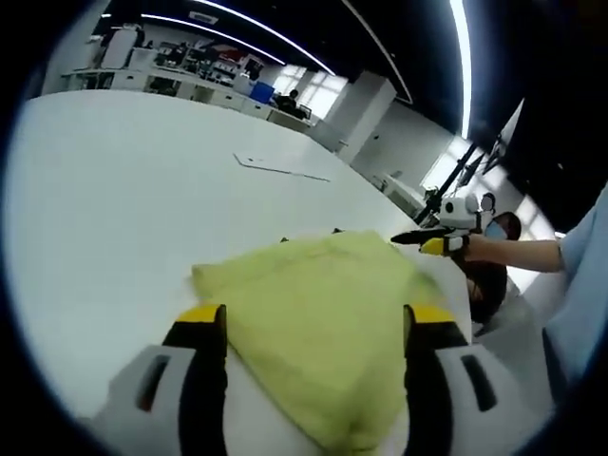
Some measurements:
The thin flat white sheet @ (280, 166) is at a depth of 45.7 cm.
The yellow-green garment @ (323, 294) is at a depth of 20.0 cm.
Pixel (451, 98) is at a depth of 256.4 cm.
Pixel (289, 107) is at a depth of 261.3 cm.
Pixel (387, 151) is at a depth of 446.7 cm.
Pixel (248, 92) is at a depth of 209.3 cm.
